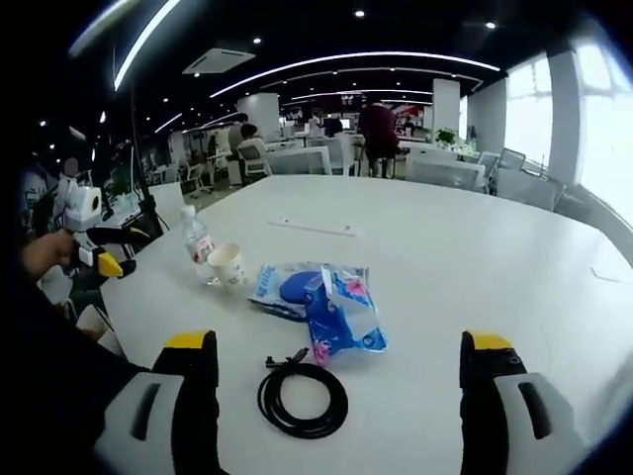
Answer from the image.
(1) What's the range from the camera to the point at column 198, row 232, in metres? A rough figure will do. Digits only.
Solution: 0.36
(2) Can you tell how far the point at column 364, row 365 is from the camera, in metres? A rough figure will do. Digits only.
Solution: 0.26
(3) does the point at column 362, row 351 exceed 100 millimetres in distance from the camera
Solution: yep
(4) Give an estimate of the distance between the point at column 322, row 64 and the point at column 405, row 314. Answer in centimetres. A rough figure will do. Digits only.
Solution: 545
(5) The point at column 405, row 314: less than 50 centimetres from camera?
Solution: yep
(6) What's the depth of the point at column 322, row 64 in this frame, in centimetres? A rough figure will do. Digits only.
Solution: 364
